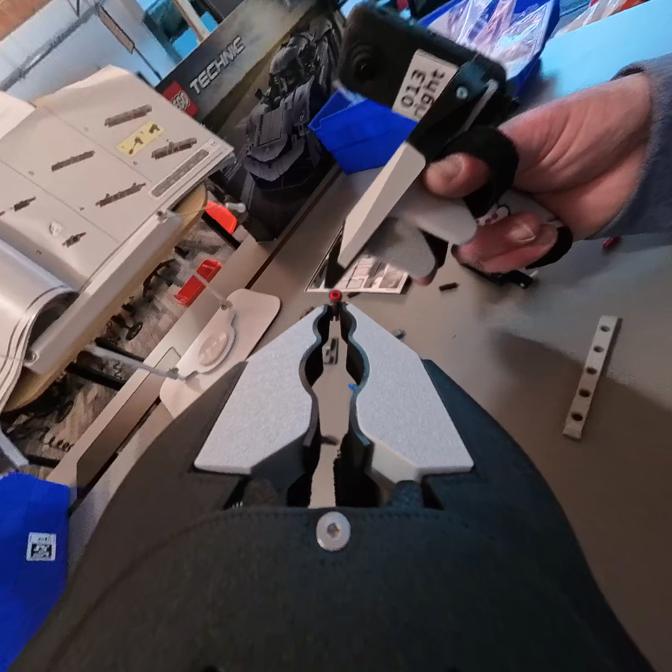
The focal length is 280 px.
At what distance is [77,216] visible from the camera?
306 millimetres

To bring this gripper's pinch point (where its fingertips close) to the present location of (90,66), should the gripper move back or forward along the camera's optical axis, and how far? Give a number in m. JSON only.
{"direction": "forward", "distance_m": 4.626}

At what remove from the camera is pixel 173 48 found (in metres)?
4.77

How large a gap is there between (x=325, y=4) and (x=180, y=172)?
1.503 feet

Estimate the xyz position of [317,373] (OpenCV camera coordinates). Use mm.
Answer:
(-7, 15, 108)

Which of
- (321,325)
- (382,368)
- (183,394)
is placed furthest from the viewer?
(183,394)

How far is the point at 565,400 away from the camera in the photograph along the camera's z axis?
0.18m

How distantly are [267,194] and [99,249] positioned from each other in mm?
301

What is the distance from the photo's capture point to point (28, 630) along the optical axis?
28.2 cm

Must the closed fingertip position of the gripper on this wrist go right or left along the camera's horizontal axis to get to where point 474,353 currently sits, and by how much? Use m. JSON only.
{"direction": "right", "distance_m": 0.113}

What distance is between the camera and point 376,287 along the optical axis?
1.052ft

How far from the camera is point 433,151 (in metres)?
0.14

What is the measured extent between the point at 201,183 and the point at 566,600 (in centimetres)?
42.5

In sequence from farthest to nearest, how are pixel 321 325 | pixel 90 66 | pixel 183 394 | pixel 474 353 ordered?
pixel 90 66, pixel 183 394, pixel 474 353, pixel 321 325

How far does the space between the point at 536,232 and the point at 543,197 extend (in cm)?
2.4

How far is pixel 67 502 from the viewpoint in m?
0.44

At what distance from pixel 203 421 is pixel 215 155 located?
384 mm

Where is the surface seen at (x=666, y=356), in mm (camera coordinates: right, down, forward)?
(195, 12, 167)

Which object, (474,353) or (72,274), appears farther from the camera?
(72,274)

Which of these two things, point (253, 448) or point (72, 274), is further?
point (72, 274)

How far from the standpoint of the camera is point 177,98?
15.59 inches

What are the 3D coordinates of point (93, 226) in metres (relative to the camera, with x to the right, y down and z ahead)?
(-0.263, -0.119, 0.306)

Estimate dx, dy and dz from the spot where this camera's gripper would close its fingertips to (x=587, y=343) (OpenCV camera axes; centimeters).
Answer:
(17.1, 2.1, 4.0)

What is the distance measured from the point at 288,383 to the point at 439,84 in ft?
0.75

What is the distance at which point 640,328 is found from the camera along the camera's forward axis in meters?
0.18

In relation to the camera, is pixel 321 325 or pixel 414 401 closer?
pixel 414 401

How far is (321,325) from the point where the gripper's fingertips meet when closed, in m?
0.04
